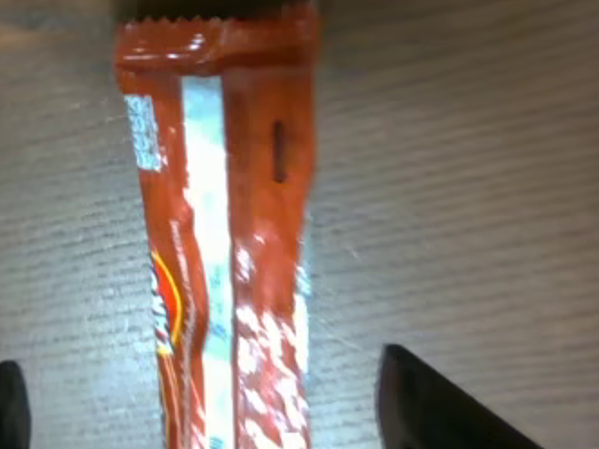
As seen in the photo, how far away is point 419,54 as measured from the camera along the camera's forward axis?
159 mm

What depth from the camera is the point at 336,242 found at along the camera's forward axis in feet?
0.567

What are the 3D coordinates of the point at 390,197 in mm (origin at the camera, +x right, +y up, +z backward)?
(24, 8, -171)

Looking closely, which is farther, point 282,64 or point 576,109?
point 576,109

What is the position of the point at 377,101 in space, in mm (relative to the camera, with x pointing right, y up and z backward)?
(20, 33, -162)

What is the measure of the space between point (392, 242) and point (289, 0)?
2.88 inches

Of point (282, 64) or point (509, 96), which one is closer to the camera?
point (282, 64)

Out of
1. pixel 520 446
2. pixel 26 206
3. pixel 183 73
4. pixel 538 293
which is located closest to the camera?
pixel 520 446

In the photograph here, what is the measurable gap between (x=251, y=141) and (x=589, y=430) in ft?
0.478

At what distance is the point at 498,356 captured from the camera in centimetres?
19.1

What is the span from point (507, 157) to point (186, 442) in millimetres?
120

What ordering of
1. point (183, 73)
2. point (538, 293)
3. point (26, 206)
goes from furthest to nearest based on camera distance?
point (538, 293), point (26, 206), point (183, 73)

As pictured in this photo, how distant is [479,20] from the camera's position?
15.8 centimetres

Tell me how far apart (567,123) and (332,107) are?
0.063m

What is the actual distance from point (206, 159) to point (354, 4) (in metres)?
0.057

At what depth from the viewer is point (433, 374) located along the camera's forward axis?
0.287 ft

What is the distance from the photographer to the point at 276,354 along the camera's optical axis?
155 mm

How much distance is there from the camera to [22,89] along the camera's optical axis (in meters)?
0.147

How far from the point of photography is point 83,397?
17.9cm

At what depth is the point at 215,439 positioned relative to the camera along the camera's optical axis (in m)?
0.165

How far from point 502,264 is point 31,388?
0.483ft

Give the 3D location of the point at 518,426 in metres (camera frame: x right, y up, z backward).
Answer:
(0.066, -0.062, -0.200)
